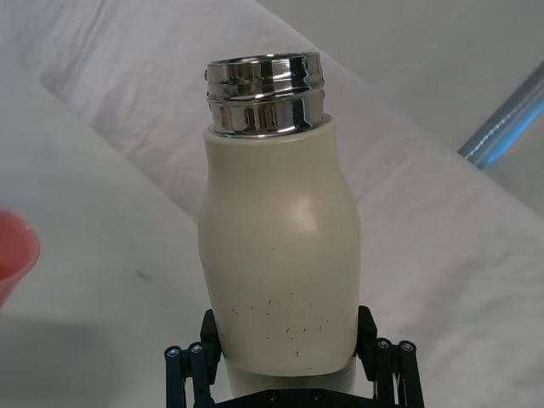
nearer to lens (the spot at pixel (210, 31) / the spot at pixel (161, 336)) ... spot at pixel (161, 336)
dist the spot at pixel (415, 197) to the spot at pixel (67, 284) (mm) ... 429
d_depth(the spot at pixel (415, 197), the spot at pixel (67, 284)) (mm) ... 188
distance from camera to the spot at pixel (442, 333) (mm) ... 497
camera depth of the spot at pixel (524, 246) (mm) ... 448
